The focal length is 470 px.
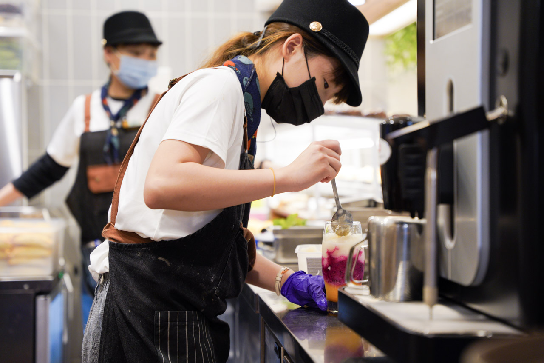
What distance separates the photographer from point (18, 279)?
2.46 meters

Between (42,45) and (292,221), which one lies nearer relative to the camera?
(292,221)

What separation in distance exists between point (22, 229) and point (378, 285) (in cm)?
225

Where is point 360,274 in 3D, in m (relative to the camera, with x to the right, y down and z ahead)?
(0.21, 0.22, 1.14)

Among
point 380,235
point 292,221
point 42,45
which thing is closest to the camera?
point 380,235

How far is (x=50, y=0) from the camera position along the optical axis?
3.88 meters

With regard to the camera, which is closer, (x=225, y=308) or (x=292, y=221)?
(x=225, y=308)

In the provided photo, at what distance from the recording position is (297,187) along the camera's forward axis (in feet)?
3.50

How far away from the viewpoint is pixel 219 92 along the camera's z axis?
1.06m

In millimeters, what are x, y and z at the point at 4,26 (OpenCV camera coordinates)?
(-1834, -1062, 3248)

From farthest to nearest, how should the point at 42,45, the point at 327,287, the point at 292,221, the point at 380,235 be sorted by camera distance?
1. the point at 42,45
2. the point at 292,221
3. the point at 327,287
4. the point at 380,235

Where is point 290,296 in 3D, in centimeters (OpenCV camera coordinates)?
(5, 32, 130)

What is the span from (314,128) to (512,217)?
7.64ft

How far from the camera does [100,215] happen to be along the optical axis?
2.81 m

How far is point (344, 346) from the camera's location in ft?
3.12

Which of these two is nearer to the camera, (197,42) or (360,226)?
(360,226)

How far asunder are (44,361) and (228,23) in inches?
118

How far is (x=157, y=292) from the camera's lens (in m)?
1.13

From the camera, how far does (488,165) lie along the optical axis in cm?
76

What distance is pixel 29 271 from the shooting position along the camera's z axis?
2.51m

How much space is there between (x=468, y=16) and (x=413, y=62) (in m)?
3.46

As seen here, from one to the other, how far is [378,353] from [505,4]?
65 cm

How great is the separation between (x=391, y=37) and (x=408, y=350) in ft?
13.1
